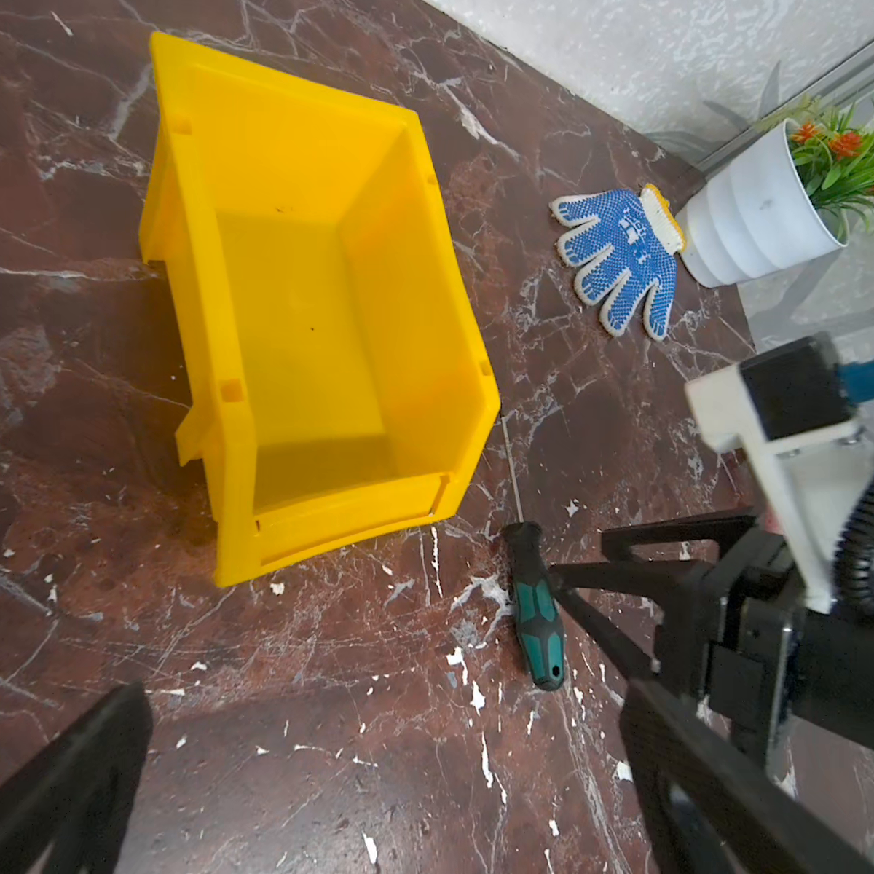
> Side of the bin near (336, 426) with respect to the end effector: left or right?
left
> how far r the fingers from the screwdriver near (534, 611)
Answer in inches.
7.9 in
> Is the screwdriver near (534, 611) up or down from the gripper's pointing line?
down
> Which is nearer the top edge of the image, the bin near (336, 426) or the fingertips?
the bin near (336, 426)
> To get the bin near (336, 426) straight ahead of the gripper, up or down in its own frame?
down
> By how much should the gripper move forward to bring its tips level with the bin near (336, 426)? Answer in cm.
17.0 cm
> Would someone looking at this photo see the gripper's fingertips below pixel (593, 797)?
no
